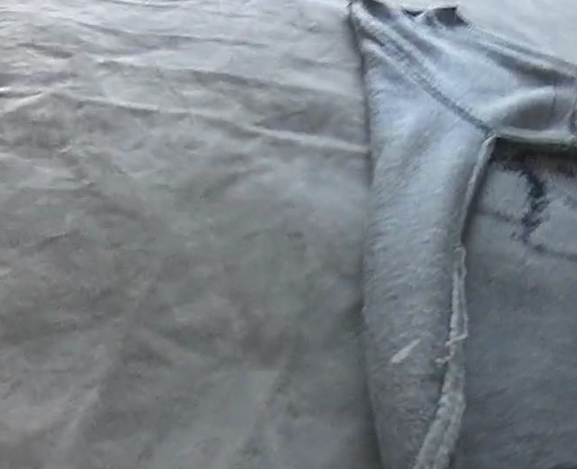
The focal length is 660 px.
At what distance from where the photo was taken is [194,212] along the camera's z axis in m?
0.272

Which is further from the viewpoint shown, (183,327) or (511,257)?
(511,257)

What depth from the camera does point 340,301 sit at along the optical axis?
24.4 cm

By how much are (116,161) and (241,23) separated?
0.205 m

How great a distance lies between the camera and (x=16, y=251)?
0.779 ft

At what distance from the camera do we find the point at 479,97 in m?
0.409

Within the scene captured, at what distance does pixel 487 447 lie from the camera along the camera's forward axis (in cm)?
18.9

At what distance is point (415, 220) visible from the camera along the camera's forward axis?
0.273 metres

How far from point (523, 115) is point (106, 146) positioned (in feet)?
0.831

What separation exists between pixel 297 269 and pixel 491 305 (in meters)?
0.076

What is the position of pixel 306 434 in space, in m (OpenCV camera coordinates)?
(0.004, 0.061, 0.195)

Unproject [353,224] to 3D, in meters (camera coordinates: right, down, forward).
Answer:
(0.028, -0.004, 0.285)

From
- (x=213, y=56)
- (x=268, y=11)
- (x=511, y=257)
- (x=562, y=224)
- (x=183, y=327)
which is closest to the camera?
(x=183, y=327)

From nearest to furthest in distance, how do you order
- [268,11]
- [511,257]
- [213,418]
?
[213,418]
[511,257]
[268,11]

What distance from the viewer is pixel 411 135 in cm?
34.0

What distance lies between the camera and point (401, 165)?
12.41 inches

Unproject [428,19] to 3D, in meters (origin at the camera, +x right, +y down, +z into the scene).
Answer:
(0.109, -0.184, 0.527)

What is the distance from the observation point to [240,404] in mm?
200

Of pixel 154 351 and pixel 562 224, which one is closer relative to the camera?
pixel 154 351

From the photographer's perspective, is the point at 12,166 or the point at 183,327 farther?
the point at 12,166

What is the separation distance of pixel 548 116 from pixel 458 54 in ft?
0.300

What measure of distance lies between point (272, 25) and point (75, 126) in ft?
0.665
